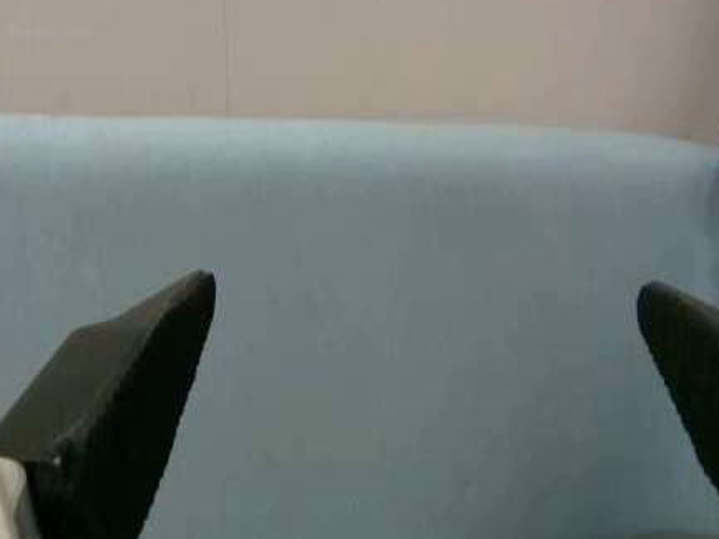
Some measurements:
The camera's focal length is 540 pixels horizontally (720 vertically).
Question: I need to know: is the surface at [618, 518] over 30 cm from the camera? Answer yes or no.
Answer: Yes.

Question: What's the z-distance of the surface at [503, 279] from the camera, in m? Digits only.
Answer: 0.603

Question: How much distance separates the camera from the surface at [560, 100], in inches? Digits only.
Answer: 29.8

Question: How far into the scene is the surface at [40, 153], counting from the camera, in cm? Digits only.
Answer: 51.3

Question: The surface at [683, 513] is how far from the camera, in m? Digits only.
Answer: 0.671

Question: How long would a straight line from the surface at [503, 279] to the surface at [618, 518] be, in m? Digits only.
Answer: 0.305

